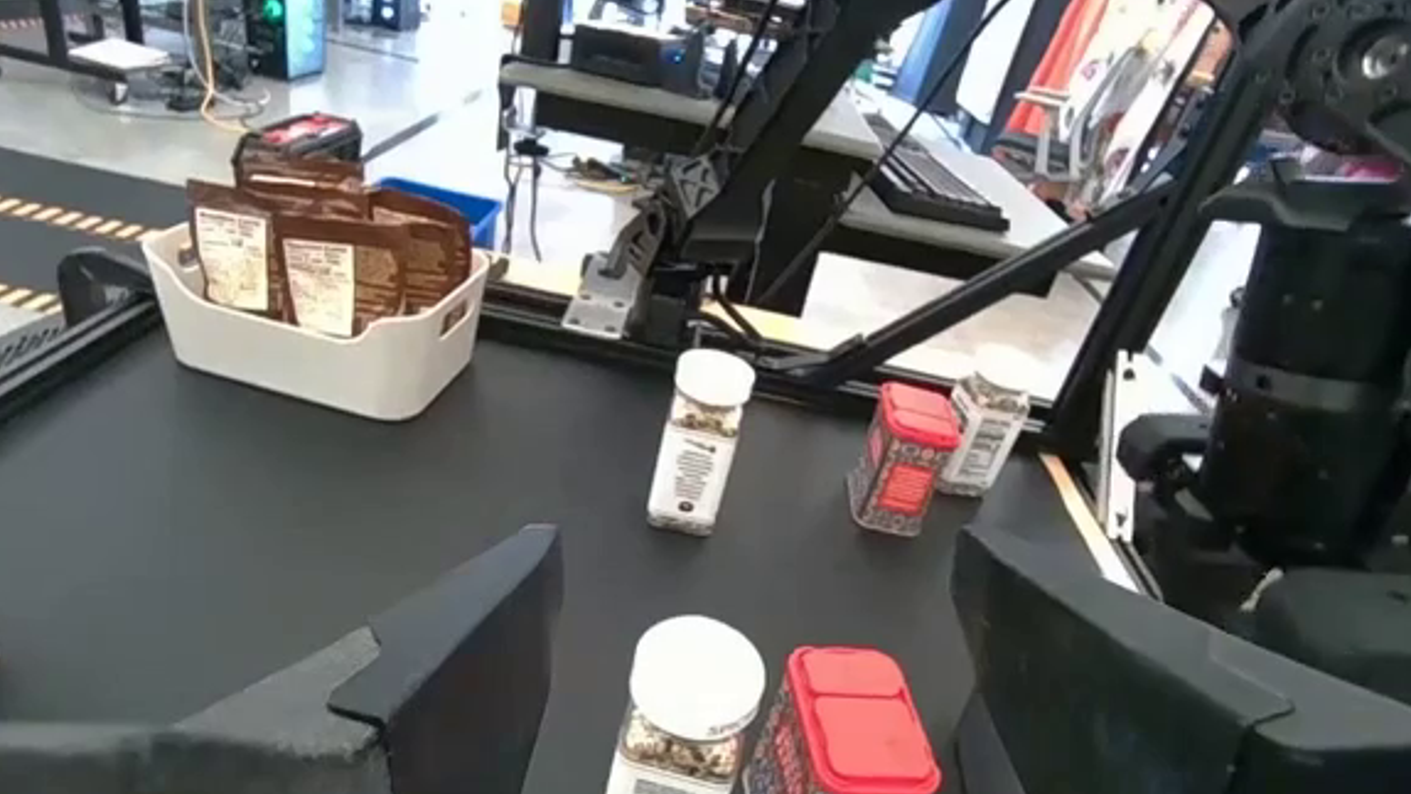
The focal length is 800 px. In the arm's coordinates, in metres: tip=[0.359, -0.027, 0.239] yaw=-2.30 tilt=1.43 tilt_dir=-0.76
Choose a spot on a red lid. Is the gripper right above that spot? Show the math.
Red lid: at (868, 750)
Spot straight below the gripper: below the image
Error right in the image ≈ 0.088 m
Error up in the image ≈ 0.110 m
Image right, in the arm's axes = (cos(yaw), sin(yaw)) = (cos(-2.30), sin(-2.30)) = (-0.666, -0.746)
Image up, in the arm's axes = (-sin(yaw), cos(yaw)) = (0.746, -0.666)
Move = error right × image right + error up × image up = 0.088 × (-0.666, -0.746) + 0.110 × (0.746, -0.666) = (0.023, -0.139) m
Goal = tip + move = (0.359, -0.027) + (0.023, -0.139) = (0.382, -0.166) m
Distance to move = √(0.023² + (-0.139)²) = 0.141 m
Lined up (within 0.02 m)? 0.141 ≥ 0.02, so no
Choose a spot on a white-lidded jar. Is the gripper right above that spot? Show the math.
White-lidded jar: at (716, 377)
Spot straight below the gripper: below the image
Error right in the image ≈ 0.031 m
Error up in the image ≈ 0.333 m
Image right, in the arm's axes = (cos(yaw), sin(yaw)) = (cos(-2.30), sin(-2.30)) = (-0.666, -0.746)
Image up, in the arm's axes = (-sin(yaw), cos(yaw)) = (0.746, -0.666)
Move = error right × image right + error up × image up = 0.031 × (-0.666, -0.746) + 0.333 × (0.746, -0.666) = (0.228, -0.245) m
Goal = tip + move = (0.359, -0.027) + (0.228, -0.245) = (0.587, -0.272) m
Distance to move = √(0.228² + (-0.245)²) = 0.335 m
Lined up (within 0.02 m)? 0.335 ≥ 0.02, so no
